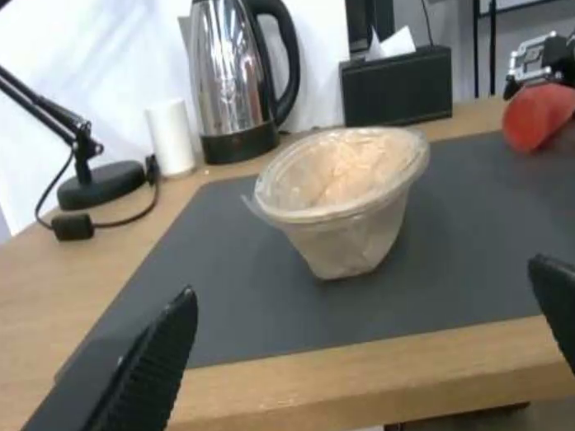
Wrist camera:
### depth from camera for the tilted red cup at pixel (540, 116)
Approximately 0.47m.

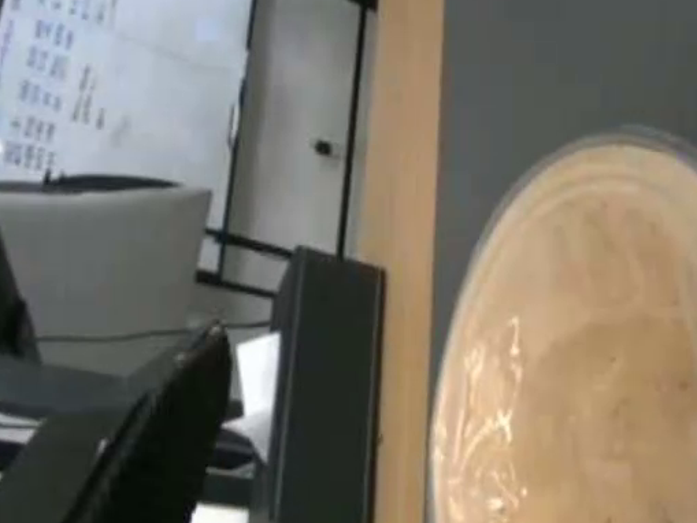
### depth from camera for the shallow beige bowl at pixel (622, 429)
Approximately 0.24m.

